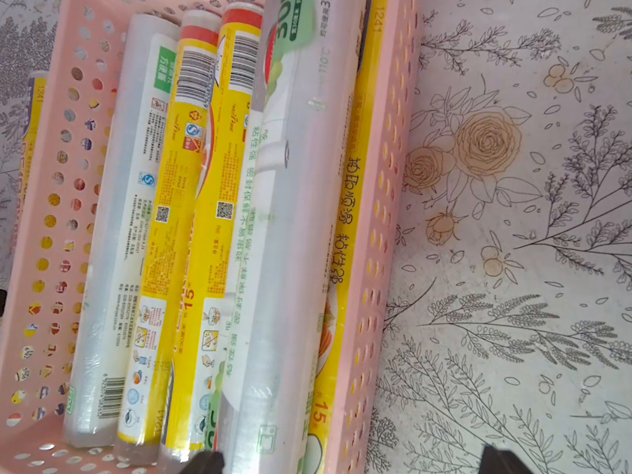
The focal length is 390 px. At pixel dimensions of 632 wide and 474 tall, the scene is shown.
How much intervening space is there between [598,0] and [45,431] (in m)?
0.459

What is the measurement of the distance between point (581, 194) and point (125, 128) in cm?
31.7

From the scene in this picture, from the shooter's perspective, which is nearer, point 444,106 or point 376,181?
point 376,181

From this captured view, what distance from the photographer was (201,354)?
0.259 metres

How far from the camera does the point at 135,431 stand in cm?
27.1

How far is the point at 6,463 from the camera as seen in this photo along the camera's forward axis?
267mm

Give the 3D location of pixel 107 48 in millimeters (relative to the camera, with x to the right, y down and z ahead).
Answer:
(-165, -140, 335)

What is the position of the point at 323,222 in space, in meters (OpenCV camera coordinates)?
(0.005, -0.006, 0.204)

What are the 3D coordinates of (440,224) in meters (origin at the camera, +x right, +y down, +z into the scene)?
(0.080, -0.007, 0.241)

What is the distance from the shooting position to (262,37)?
10.57 inches

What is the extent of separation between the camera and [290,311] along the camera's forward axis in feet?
0.641

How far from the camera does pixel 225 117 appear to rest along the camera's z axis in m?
0.274

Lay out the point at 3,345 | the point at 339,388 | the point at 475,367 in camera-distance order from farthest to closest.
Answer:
the point at 3,345
the point at 475,367
the point at 339,388

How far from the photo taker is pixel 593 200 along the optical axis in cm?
20.6

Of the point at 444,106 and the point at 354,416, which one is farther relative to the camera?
the point at 444,106

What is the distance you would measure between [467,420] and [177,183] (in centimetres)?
24.2

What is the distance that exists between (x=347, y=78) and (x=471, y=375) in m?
0.173

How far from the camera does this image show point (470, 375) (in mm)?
219

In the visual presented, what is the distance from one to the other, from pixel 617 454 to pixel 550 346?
58 mm

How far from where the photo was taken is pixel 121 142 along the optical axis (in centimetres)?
31.2

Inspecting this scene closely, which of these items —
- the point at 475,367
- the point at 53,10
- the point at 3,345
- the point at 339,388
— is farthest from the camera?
the point at 53,10

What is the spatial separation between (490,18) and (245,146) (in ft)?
0.577

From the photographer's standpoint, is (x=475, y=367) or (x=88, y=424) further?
(x=88, y=424)
